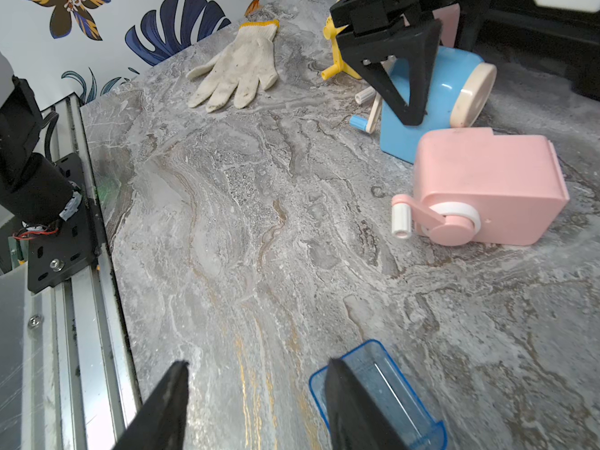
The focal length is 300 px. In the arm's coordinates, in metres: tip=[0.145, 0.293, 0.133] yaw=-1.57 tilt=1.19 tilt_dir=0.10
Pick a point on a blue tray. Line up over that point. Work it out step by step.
Blue tray: at (395, 392)
Spot straight below the gripper: (307, 431)
Gap right in the picture ~ 0.056 m
Gap up in the picture ~ 0.017 m
Picture right, in the arm's axes = (cos(yaw), sin(yaw)) = (cos(-1.57), sin(-1.57)) = (0.001, -1.000)
Picture up, in the arm's axes = (-sin(yaw), cos(yaw)) = (1.000, 0.001)
Move = gap right * picture right + gap up * picture up = 0.056 * (0.001, -1.000) + 0.017 * (1.000, 0.001) = (0.017, -0.056) m
Target = tip + move = (0.145, 0.293) + (0.017, -0.056) = (0.162, 0.237) m
Distance to move = sqrt(0.017**2 + (-0.056)**2) = 0.059 m
Already lined up (within 0.02 m)? 0.059 >= 0.02, so no
